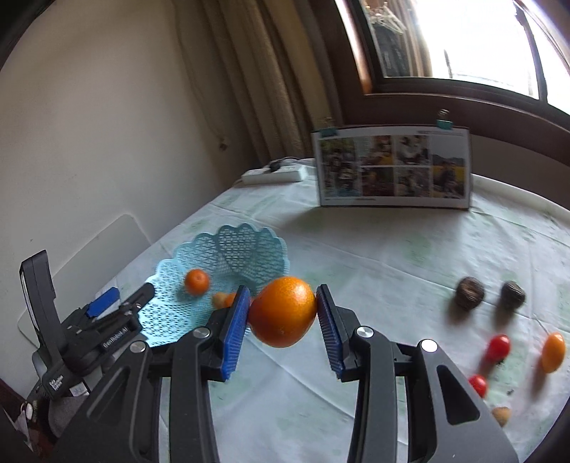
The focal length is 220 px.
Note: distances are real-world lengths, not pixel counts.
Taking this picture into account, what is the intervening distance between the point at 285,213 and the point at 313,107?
512 mm

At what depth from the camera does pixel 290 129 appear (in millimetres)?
747

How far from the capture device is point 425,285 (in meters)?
0.214

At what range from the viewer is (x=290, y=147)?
2.680 feet

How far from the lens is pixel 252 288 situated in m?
0.289

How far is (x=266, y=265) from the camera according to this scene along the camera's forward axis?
291 millimetres

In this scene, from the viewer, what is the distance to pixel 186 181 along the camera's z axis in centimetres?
79.0

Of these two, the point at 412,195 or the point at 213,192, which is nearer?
the point at 412,195

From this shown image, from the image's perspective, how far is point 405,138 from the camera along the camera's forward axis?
296mm

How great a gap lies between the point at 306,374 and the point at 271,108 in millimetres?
848

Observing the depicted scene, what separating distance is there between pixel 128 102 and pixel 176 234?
0.559m

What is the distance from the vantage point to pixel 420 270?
233 millimetres

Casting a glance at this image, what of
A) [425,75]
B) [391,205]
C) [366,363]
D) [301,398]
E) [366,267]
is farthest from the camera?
[425,75]

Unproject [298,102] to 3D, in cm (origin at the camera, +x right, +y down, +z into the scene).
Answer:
(5.5, -49.1, 70.3)

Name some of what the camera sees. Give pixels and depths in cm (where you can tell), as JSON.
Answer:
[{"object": "table", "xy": [374, 256], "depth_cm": 27.6}, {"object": "small orange oval fruit", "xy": [553, 352]}]

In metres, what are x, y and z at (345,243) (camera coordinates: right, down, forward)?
(0.091, 0.013, 0.313)

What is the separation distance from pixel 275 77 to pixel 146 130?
50.0cm

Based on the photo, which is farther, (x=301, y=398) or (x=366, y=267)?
(x=366, y=267)
